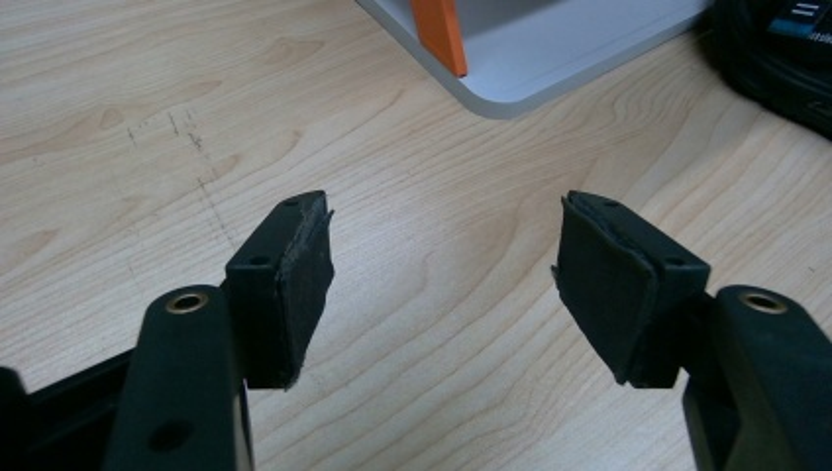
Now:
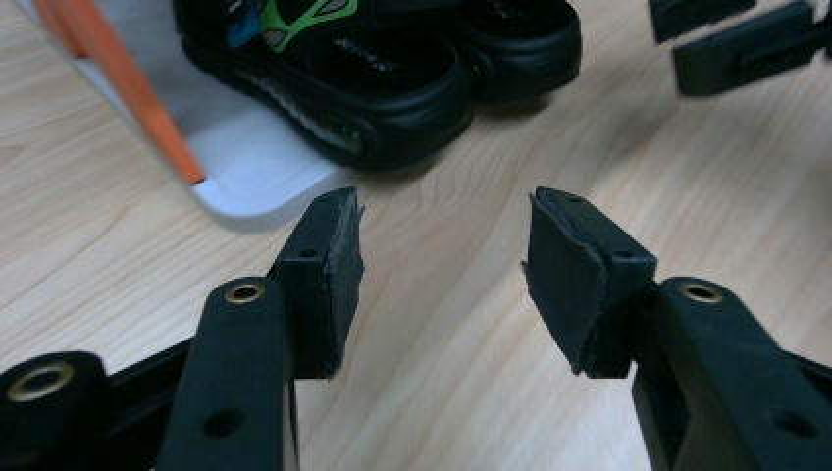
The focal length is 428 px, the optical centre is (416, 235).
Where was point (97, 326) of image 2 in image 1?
[399, 159]
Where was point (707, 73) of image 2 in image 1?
moved
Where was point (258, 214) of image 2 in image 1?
[505, 103]
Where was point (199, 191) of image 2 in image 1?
[462, 81]
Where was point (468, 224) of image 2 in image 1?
[652, 136]
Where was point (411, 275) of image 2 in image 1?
[611, 163]
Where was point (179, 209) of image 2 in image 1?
[439, 96]
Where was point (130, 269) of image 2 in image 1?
[413, 129]
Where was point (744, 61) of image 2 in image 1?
moved
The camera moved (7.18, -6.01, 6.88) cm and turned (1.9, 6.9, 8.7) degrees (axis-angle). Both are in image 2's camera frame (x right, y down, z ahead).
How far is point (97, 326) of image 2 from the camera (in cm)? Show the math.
Match in image 1: (399, 159)
Lens distortion: small
With the camera's turn undone = (399, 159) rotated by (-1.9, -6.9, -8.7) degrees = (337, 180)
Disparity in x = 337 - 97 = 240 px
Pixels from centre = 337 - 416 = -79 px
Depth = (focal length * move right - pixels from centre * move ahead) / disparity = (428 * 7.18 - (-79) * 6.88) / 240 = (3073.04 - (-543.52)) / 240 = 3616.56 / 240 = 15.1 cm
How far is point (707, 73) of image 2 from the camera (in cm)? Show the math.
Match in image 1: it moved, so can't triangulate
Depth by eye: about 15.9 cm
